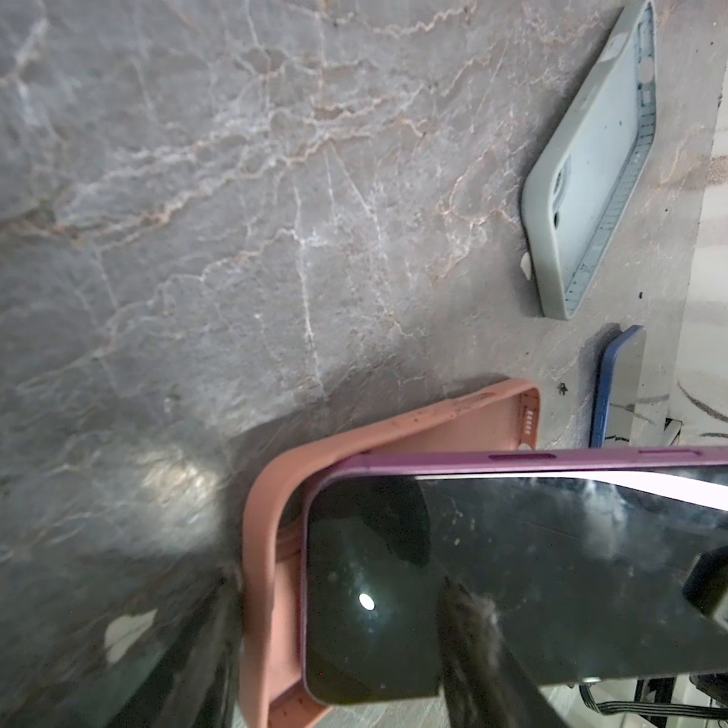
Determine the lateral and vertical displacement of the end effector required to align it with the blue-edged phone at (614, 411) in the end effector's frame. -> 7.7 inches to the right, 2.6 inches down
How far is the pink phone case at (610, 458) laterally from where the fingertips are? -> 2.9 inches to the right
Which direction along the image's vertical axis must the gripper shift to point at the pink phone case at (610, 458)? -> up
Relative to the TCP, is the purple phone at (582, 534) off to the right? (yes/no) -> yes
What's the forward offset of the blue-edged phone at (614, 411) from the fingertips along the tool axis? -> 6.7 inches
